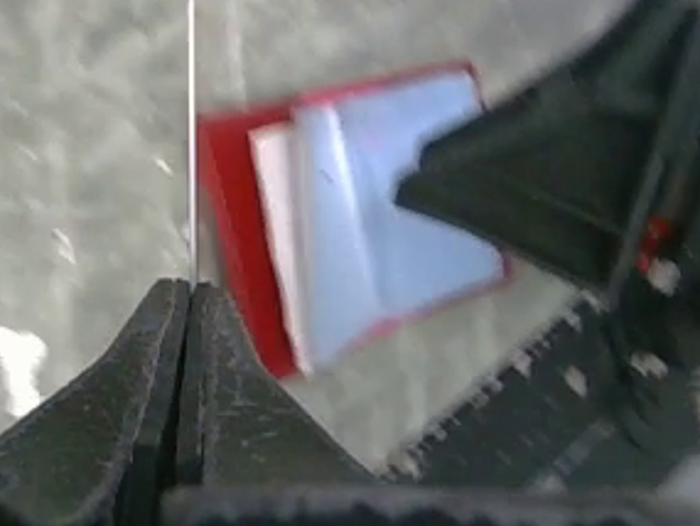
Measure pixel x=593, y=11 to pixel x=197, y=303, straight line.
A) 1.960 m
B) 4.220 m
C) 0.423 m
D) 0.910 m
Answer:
C
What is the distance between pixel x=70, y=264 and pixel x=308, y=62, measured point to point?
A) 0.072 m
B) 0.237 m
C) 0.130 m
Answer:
C
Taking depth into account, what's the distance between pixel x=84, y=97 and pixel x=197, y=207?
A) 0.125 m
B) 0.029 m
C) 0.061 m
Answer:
C
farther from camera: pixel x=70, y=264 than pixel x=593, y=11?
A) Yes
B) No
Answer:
B
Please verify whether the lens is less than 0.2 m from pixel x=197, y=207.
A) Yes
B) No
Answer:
B
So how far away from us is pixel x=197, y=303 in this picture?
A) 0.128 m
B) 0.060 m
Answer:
A
